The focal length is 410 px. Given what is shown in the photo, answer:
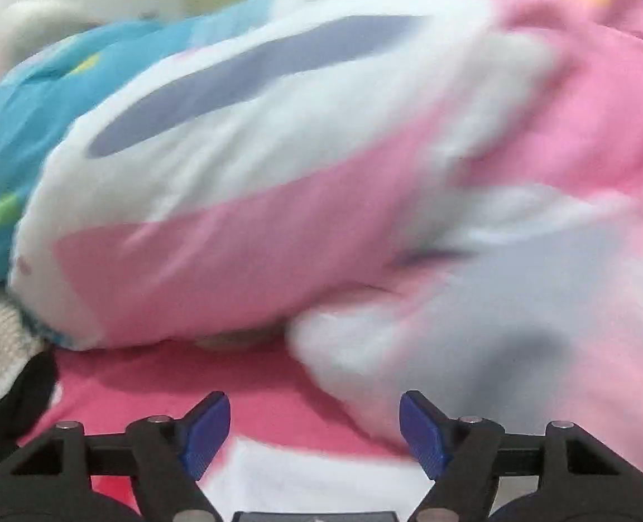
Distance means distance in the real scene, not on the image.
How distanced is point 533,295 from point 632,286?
0.045 metres

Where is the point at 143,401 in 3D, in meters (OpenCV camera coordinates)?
(-0.148, 0.113, 0.312)

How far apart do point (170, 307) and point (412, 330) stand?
18.1 centimetres

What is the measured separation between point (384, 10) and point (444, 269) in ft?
0.597

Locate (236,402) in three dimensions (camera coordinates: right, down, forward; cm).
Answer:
(-6.5, 10.7, 30.3)

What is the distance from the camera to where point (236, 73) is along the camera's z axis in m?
0.238

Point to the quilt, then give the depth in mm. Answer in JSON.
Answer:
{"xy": [320, 169], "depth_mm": 240}

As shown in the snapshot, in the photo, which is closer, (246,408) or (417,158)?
(417,158)

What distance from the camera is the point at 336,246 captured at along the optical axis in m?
0.265

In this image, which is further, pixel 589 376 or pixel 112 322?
pixel 112 322

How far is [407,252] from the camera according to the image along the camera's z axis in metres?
0.271

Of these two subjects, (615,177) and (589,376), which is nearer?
(589,376)

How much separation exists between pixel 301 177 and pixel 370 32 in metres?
0.110

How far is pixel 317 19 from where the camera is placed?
0.251 metres

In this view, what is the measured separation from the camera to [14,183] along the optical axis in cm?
32.5

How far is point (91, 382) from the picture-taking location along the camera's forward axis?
13.18 inches

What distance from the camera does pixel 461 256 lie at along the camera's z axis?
0.228 m

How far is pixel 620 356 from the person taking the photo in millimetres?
125
